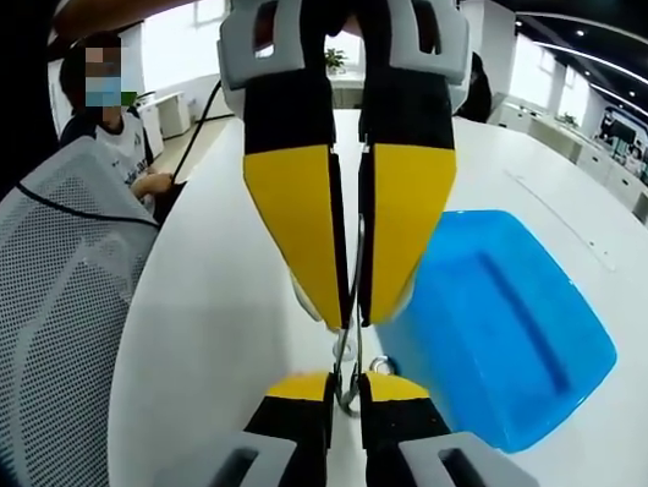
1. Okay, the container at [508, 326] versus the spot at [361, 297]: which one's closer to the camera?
the spot at [361, 297]
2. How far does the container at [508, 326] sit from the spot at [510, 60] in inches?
about 199.7 in
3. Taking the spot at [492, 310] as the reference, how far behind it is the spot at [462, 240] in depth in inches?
about 1.2 in
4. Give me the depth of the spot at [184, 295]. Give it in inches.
about 7.6 in
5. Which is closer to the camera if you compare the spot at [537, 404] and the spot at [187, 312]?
the spot at [537, 404]
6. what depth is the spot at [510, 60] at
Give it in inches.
about 106.4 in
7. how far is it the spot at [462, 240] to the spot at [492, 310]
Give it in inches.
about 2.6 in
